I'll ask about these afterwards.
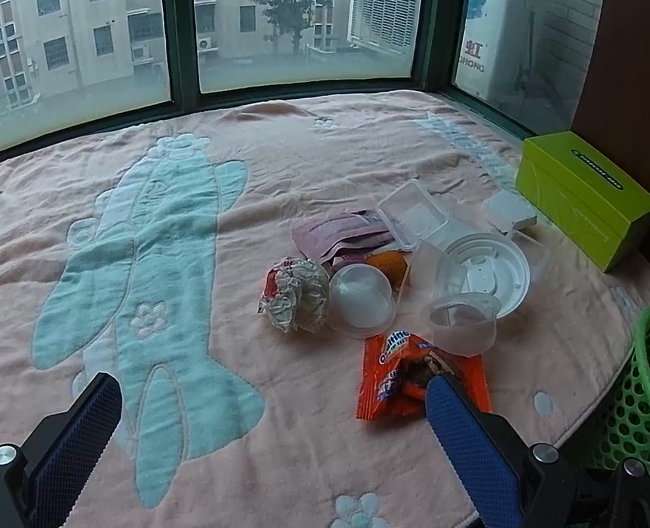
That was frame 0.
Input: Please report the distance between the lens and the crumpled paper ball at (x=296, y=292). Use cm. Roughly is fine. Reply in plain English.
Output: The depth of the crumpled paper ball at (x=296, y=292) is 28 cm.
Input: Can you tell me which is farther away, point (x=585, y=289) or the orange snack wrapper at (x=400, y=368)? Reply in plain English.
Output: Measured from the camera, the farther of point (x=585, y=289) and the orange snack wrapper at (x=400, y=368) is point (x=585, y=289).
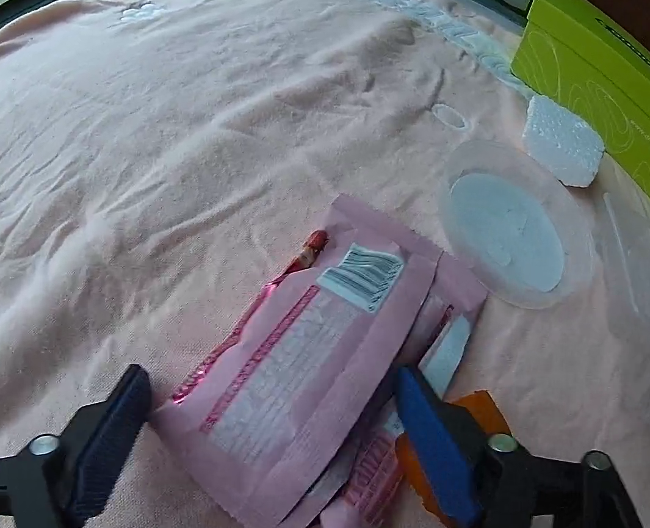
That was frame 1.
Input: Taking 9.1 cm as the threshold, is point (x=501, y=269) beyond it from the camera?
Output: Yes.
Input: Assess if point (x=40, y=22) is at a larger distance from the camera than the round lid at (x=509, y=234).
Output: Yes.
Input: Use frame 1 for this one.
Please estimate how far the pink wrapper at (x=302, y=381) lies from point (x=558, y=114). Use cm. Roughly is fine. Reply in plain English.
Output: Taking depth into account, the pink wrapper at (x=302, y=381) and point (x=558, y=114) are 25 cm apart.
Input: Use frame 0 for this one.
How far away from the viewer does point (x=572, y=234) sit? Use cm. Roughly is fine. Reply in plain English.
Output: The camera is separated from point (x=572, y=234) by 45 cm.
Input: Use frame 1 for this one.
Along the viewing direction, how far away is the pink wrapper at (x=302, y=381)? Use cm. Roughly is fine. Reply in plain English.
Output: The camera depth at the pink wrapper at (x=302, y=381) is 10 cm.
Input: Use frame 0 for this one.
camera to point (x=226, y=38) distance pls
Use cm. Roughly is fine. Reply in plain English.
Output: The camera's distance to point (x=226, y=38) comes out to 62 cm.
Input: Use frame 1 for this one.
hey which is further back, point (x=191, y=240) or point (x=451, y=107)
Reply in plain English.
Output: Checking point (x=191, y=240) against point (x=451, y=107), the farther from the camera turns out to be point (x=451, y=107).
